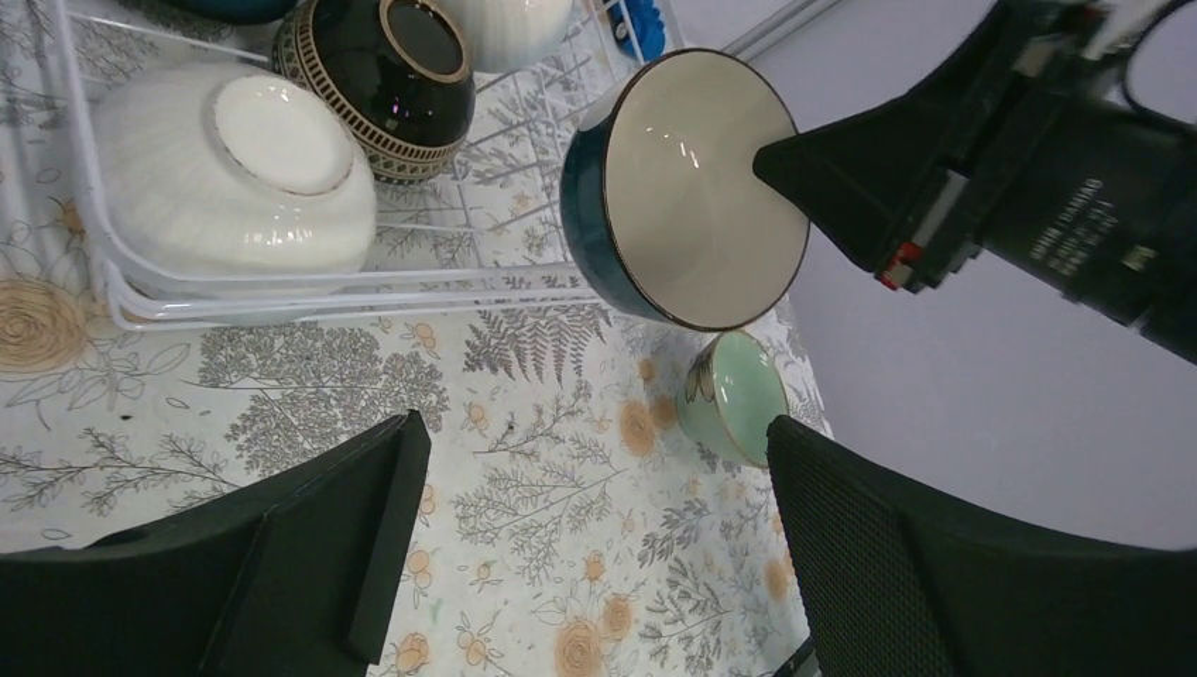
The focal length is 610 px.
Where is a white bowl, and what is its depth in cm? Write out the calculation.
Position in the image: (239, 182)
Opposite edges: (232, 62), (236, 275)
Apparent span = √((236 - 232)² + (275 - 62)²) = 213 px
Physical span ≈ 8.6 cm
Distance from the camera = focal length × physical span / apparent span = 610 × 8.6 / 213 = 24.6 cm
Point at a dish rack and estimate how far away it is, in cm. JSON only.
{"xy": [463, 254], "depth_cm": 40.9}
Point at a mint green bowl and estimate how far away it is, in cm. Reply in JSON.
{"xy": [746, 381], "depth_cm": 54.1}
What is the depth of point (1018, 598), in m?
0.059
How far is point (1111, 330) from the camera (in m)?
0.633
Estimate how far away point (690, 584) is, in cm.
47.9
